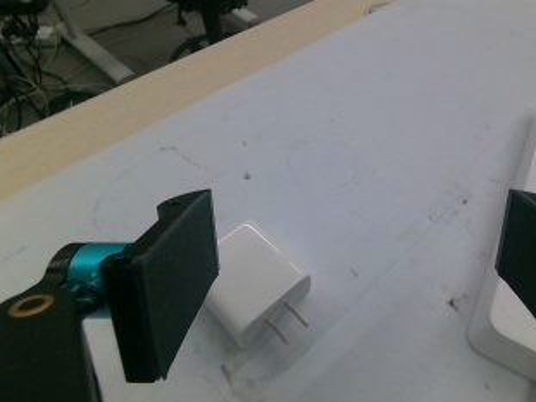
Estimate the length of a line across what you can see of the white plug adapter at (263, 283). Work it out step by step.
Real size: about 4.3 cm
Edge pixels: (223, 324), (286, 260)
Size in the image = sqrt((286 - 223)^2 + (324 - 260)^2) = 90 px
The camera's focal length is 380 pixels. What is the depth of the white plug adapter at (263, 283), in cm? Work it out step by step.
Depth = focal length * real size / size in the image = 380 * 4.3 / 90 = 18.2 cm
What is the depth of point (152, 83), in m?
0.333
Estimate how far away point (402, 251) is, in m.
0.229
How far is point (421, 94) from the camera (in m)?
0.321
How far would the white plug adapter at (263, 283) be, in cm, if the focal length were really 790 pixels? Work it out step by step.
Depth = focal length * real size / size in the image = 790 * 4.3 / 90 = 37.7 cm
